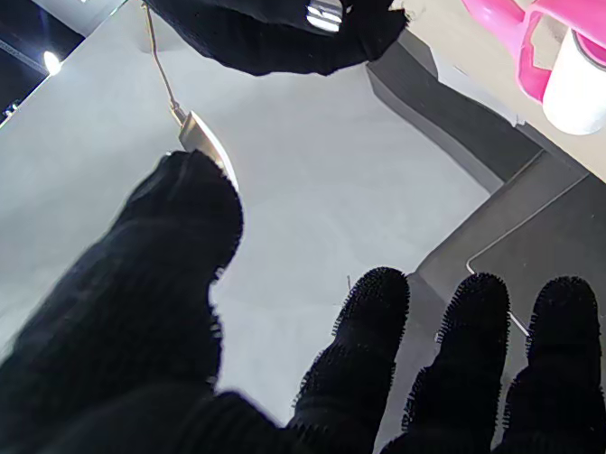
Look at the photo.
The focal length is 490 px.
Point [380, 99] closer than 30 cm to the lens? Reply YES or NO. NO
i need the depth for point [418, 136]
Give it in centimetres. roughly 66.6 cm
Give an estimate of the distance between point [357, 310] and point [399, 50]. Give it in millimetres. roughly 731 mm
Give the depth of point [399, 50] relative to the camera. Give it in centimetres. roughly 78.0 cm
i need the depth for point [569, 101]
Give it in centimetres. roughly 23.0 cm
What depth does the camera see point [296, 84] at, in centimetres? roughly 85.9 cm
